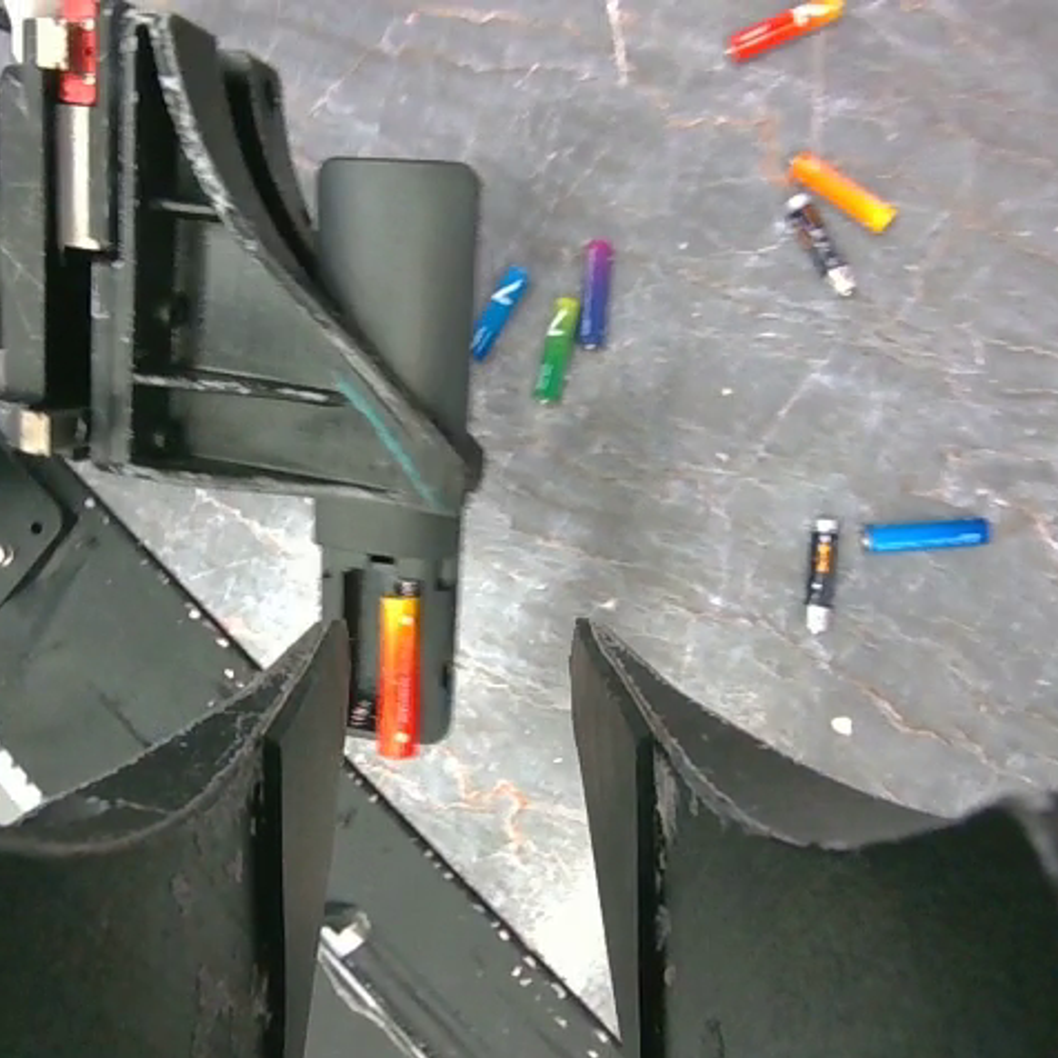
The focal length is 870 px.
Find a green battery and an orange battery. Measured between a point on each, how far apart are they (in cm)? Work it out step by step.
Green battery: at (559, 338), depth ≈ 35.2 cm
Orange battery: at (812, 172), depth ≈ 33.5 cm
Difference in the image plane ≈ 11.5 cm
Depth difference = 35.2 - 33.5 = 1.7 cm
Straight-line distance = sqrt(difference in the image plane^2 + depth difference^2) = sqrt(11.5^2 + 1.7^2) = 11.6 cm
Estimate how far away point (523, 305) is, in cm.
36.6
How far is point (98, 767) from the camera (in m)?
0.394
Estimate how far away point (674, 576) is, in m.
0.346
